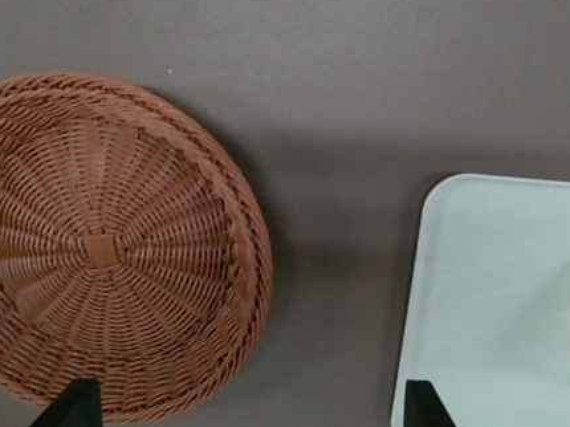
<question>Guess how far the round reddish-brown wicker basket @ (88, 242) is from the lens. Roughly is fine.</question>
<answer>I'd say 44 centimetres.</answer>
<question>Along the viewing direction, how far away is the point at (414, 155)? Roughly is fine.</question>
<answer>Close to 41 centimetres.</answer>
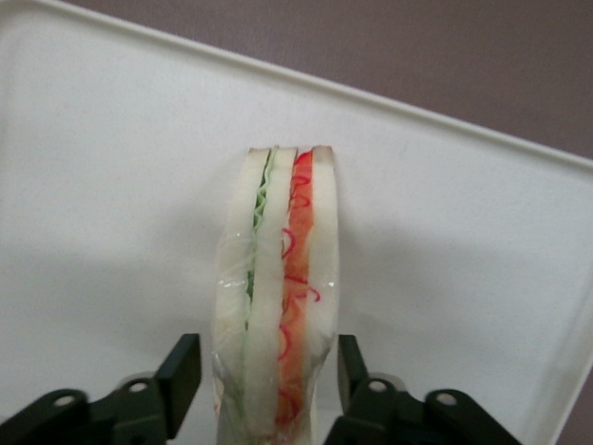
<question>Guess how far the sandwich @ (277, 302) is from the lens. Roughly is fine.</question>
<answer>I'd say 14 centimetres.</answer>
<question>Along the viewing direction, how far away is the tray @ (105, 139)? Roughly is fine.</question>
<answer>Close to 20 centimetres.</answer>
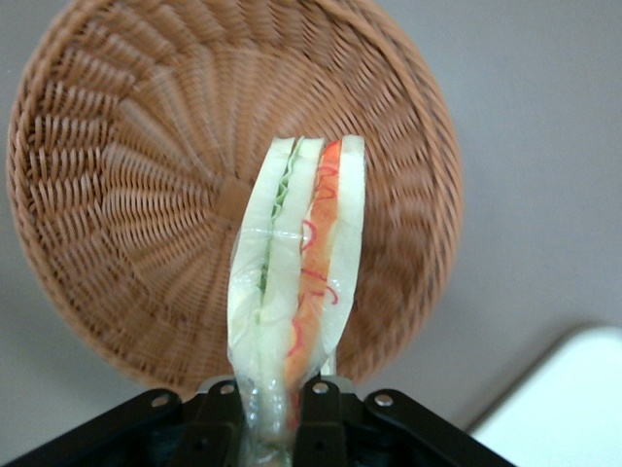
<question>Guess how far the sandwich @ (298, 264) is from the lens. Roughly is fine.</question>
<answer>I'd say 15 centimetres.</answer>
<question>Along the viewing direction, how far away is the basket @ (127, 186)? Roughly is fine.</question>
<answer>Close to 28 centimetres.</answer>
